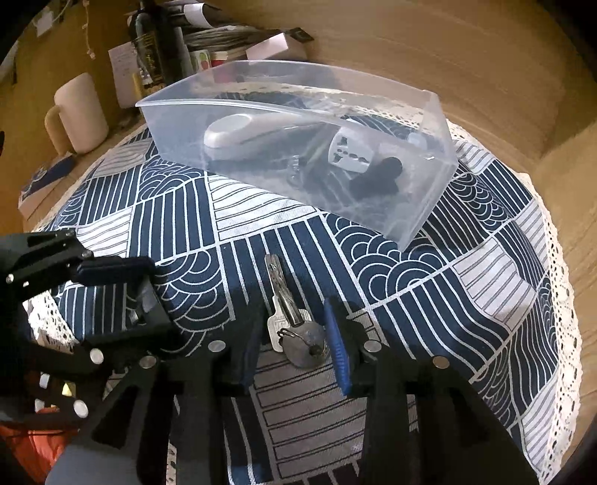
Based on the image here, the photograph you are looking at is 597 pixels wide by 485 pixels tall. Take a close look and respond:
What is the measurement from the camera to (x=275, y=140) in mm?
129

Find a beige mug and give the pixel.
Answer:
(80, 112)

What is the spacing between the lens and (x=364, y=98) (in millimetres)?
217

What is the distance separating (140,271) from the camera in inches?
4.87

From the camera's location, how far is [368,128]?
9.7cm

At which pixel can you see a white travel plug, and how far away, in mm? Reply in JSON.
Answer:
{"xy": [349, 155], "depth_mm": 114}

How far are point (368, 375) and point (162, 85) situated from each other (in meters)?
0.416

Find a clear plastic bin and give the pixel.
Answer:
(418, 209)

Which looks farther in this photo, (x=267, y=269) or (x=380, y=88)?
(x=380, y=88)

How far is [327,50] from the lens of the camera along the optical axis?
26.9 cm

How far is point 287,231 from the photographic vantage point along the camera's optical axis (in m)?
0.153

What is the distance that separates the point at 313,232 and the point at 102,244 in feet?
0.575

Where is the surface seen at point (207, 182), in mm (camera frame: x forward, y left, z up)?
(178, 71, 53)

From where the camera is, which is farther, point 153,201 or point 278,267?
point 153,201

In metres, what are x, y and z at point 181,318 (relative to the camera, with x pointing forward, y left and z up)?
(0.117, 0.064, -0.041)

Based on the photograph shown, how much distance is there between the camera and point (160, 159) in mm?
206

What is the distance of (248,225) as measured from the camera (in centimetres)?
15.6

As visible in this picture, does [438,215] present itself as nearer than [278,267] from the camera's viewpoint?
No

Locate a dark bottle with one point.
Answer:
(151, 56)

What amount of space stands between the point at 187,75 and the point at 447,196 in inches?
16.23

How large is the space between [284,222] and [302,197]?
23 millimetres
